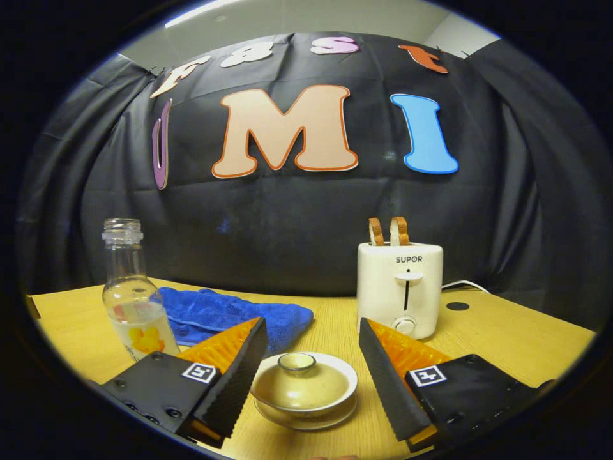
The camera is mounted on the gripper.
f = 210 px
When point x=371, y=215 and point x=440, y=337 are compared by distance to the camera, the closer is point x=440, y=337.
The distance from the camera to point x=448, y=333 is 23.9 cm.
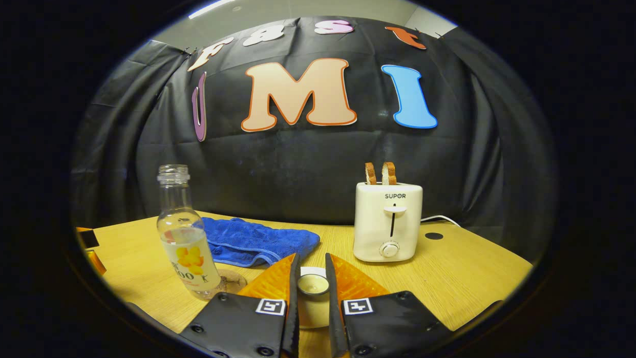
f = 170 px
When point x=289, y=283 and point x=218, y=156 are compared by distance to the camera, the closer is point x=289, y=283.
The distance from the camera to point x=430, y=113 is 41.5 cm.
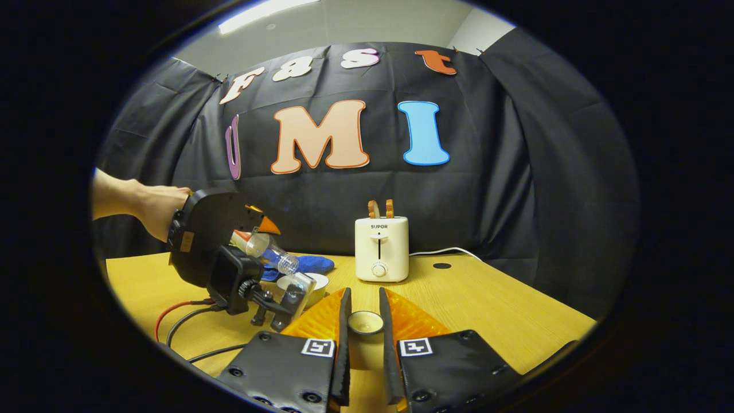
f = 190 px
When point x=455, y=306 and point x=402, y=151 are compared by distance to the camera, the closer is point x=455, y=306.
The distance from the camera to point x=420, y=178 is 60.1 cm.
